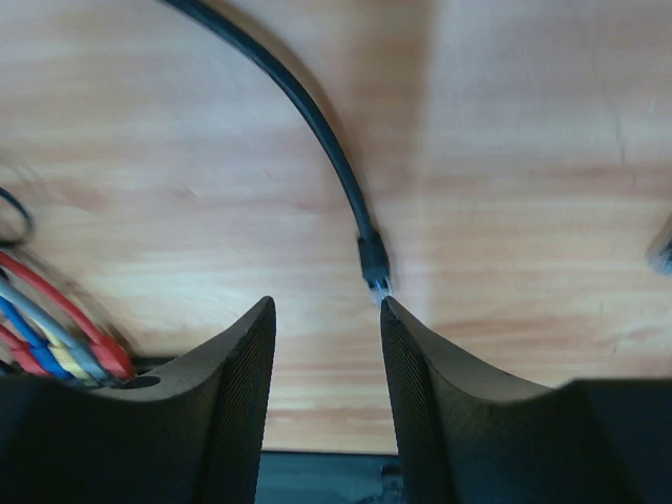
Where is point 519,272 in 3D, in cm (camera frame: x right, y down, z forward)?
(9.2, 1.1, 19.8)

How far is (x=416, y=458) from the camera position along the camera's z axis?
0.089 m

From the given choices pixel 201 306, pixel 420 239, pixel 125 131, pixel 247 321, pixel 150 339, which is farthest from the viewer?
pixel 150 339

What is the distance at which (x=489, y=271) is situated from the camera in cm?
19.9

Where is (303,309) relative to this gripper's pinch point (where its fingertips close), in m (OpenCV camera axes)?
(-0.014, 0.013, 0.080)

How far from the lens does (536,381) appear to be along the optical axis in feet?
0.834

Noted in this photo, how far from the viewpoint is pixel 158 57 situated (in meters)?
0.147

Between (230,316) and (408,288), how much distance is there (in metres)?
0.105

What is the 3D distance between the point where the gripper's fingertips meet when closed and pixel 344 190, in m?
0.051

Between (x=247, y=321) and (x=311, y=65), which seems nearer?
(x=247, y=321)

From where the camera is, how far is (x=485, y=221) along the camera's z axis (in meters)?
0.181

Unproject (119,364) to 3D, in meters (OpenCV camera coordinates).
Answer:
(-0.136, 0.073, 0.258)

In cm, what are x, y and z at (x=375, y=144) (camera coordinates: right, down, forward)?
(1.8, -4.2, 16.2)

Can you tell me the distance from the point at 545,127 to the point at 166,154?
15.3 cm

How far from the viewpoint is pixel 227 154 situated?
0.171 m

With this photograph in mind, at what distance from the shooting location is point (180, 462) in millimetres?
60

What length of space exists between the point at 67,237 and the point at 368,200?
157mm

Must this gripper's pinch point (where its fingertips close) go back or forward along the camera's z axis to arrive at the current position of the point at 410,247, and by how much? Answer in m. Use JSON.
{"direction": "forward", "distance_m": 0.045}

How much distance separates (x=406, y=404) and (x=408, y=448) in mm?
10

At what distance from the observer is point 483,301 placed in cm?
21.3

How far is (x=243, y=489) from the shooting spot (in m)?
0.094

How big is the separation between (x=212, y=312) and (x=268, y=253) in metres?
0.062

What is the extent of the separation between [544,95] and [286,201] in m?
0.110

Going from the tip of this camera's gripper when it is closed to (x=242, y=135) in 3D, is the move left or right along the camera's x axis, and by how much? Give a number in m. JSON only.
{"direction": "left", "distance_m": 0.035}

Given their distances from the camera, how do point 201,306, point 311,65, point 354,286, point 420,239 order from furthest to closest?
1. point 201,306
2. point 354,286
3. point 420,239
4. point 311,65

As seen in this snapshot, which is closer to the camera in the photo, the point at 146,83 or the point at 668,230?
the point at 146,83

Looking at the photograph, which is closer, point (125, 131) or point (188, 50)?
point (188, 50)
